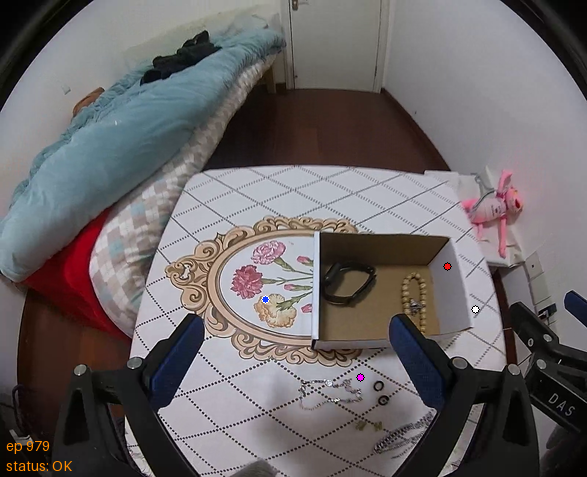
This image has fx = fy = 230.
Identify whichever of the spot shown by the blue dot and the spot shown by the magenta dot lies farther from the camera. spot shown by the blue dot
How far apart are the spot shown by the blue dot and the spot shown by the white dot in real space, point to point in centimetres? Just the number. 31.4
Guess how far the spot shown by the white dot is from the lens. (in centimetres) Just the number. 25.1
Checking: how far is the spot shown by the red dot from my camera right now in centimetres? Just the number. 24.2
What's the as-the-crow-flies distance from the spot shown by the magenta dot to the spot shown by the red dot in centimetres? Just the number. 17.5
